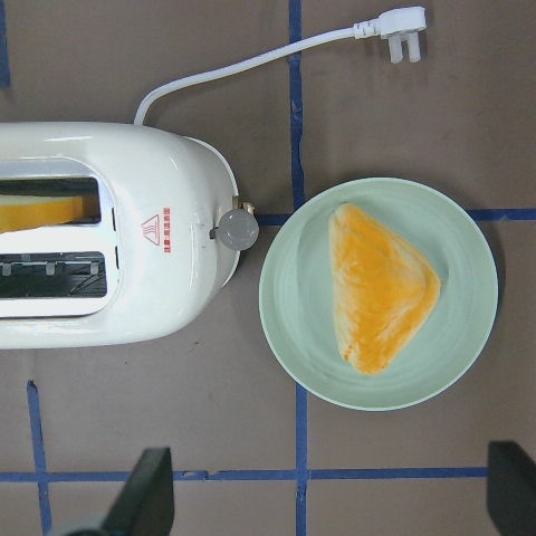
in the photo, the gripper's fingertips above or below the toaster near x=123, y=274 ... Below.
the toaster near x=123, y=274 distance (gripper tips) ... 18 cm.
